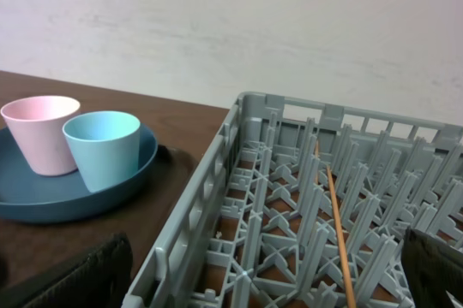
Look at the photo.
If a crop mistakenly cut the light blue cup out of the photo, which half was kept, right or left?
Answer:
right
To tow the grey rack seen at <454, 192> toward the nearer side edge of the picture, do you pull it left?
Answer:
no
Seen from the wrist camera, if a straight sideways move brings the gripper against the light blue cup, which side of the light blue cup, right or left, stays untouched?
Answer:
left
